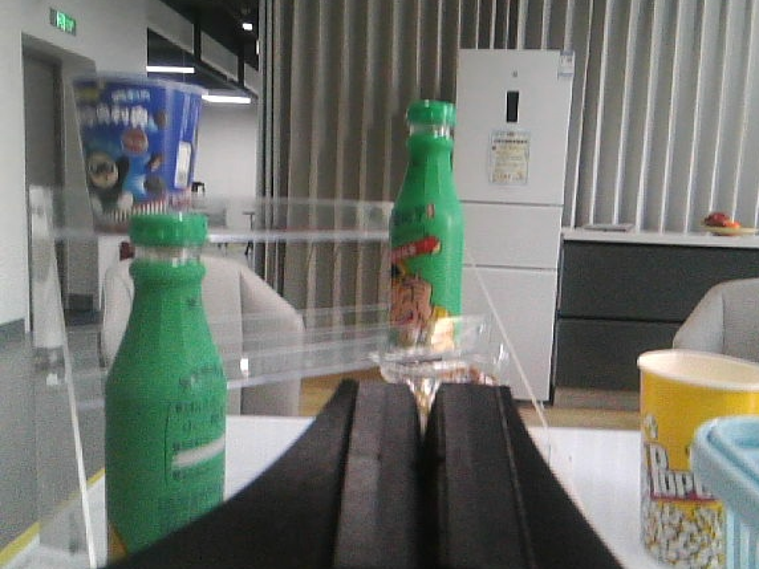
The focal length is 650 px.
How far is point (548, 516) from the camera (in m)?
0.079
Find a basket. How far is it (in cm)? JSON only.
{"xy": [733, 452], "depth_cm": 37.3}
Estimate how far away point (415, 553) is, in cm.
7.3
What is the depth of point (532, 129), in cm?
336.3
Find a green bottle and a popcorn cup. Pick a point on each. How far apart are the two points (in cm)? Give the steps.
Green bottle: at (166, 383), depth ≈ 35.7 cm
Popcorn cup: at (688, 389), depth ≈ 56.8 cm
Gap across the image ≈ 37.1 cm
Depth gap = 56.8 − 35.7 = 21.1 cm
Straight-line distance = √(gap across the image² + depth gap²) = √(37.1² + 21.1²) = 42.7 cm
